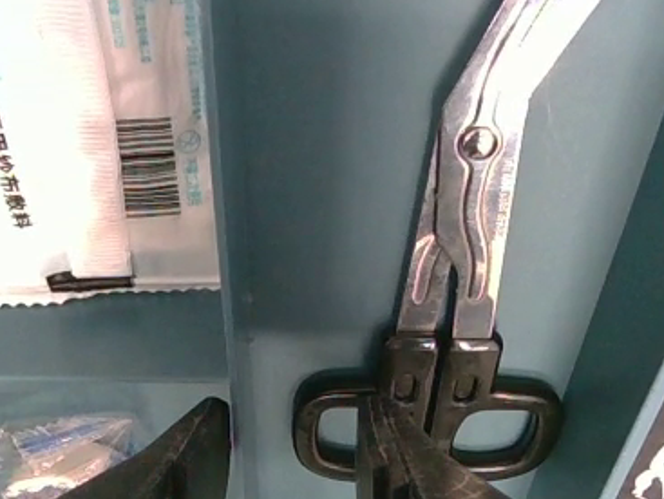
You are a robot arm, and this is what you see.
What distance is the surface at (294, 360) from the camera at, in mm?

155 millimetres

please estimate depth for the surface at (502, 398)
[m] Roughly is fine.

0.16 metres

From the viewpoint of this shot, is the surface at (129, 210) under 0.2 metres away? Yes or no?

yes

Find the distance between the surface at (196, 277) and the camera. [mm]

139 millimetres

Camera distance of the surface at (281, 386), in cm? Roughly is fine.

16 centimetres

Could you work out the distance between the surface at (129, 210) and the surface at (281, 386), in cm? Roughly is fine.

6 centimetres

